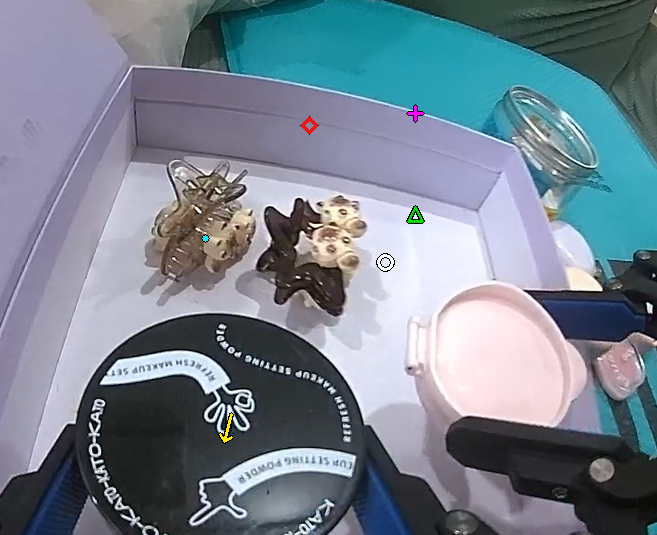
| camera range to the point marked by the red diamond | 24 cm |
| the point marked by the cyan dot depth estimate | 19 cm |
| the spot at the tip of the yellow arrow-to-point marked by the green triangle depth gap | 18 cm |
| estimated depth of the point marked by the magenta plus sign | 23 cm |
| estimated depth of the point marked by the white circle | 24 cm |
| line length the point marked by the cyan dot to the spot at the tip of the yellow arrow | 12 cm |
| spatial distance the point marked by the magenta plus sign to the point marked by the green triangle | 6 cm |
